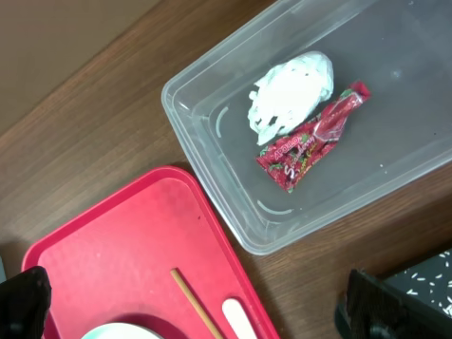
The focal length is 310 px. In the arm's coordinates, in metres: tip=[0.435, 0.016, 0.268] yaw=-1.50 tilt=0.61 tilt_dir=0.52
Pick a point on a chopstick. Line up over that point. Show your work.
Chopstick: pixel (175, 273)
Going straight down, the gripper lands at: (265, 226)
Error right in the image: about -0.112 m
Error up in the image: about -0.061 m
Image right, in the arm's axes = (cos(yaw), sin(yaw)) = (cos(-1.50), sin(-1.50)) = (0.071, -0.997)
Image up, in the arm's axes = (-sin(yaw), cos(yaw)) = (0.997, 0.071)
Move = error right * image right + error up * image up = -0.112 * (0.071, -0.997) + (-0.061) * (0.997, 0.071) = (-0.069, 0.107) m
Target = tip + move = (0.435, 0.016) + (-0.069, 0.107) = (0.366, 0.123) m
Length of the move = sqrt((-0.069)^2 + 0.107^2) = 0.127 m
Lined up before the move (within 0.02 m)? 0.127 >= 0.02, so no
